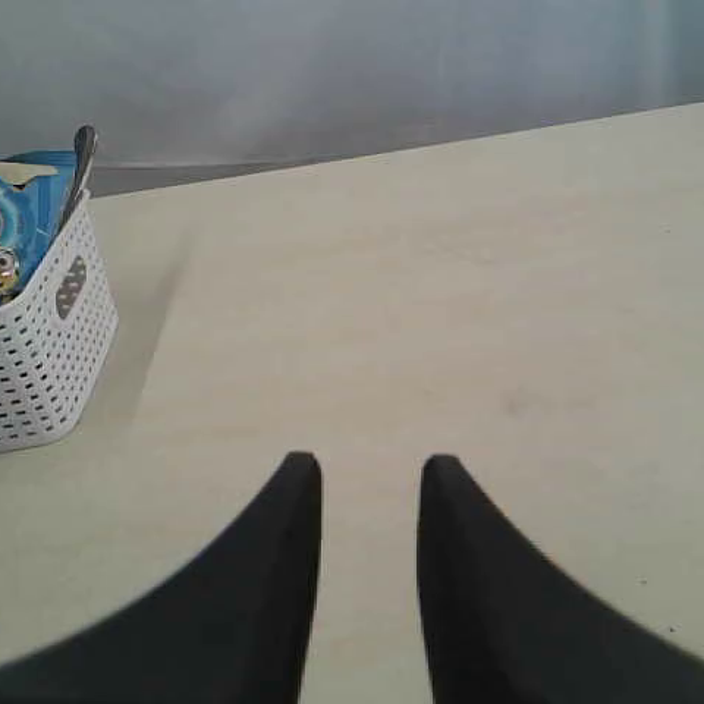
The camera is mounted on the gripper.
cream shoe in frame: no
the steel handle near (81, 163) left or right of hand: left
